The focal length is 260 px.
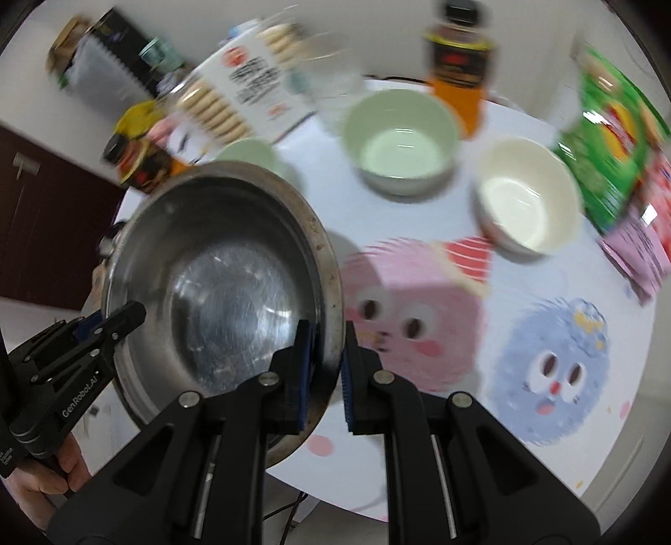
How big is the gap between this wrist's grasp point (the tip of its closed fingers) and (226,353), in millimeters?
83

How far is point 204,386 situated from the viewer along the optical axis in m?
0.162

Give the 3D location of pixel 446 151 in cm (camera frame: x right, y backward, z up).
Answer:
(12.4, -22.2, 11.2)

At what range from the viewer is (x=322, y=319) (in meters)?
0.105

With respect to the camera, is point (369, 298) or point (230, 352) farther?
point (369, 298)

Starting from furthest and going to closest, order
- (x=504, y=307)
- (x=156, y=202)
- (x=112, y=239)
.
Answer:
1. (x=112, y=239)
2. (x=504, y=307)
3. (x=156, y=202)

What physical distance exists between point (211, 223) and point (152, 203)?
47 mm

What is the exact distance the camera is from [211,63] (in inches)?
7.72

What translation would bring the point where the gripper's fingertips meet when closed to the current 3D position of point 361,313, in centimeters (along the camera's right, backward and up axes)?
(3.5, -11.0, -1.1)

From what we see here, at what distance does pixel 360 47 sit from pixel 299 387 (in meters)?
1.028

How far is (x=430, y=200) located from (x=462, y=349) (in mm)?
149

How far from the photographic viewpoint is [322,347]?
4.03 inches

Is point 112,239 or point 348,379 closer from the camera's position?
point 348,379

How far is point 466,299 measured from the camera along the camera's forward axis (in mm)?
212

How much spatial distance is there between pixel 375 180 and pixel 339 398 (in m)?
0.210

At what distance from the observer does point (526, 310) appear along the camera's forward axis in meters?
0.189

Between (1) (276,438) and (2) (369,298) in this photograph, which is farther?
(2) (369,298)

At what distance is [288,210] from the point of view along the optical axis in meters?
0.119

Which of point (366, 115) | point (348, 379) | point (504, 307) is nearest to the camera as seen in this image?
point (348, 379)

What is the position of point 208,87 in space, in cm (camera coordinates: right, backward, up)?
(-12.8, -21.8, 19.6)

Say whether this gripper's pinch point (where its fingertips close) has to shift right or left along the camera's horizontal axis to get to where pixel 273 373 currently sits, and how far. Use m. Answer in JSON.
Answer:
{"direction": "left", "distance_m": 0.018}

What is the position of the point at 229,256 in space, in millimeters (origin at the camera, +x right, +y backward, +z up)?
(-67, -175, 5)

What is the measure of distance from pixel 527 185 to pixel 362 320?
23.4 centimetres

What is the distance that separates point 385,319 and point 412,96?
0.741 ft

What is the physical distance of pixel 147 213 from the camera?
149 millimetres

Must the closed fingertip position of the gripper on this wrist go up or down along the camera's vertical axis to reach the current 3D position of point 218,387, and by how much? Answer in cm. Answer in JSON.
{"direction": "down", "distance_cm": 5.4}

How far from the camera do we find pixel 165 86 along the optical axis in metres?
0.892
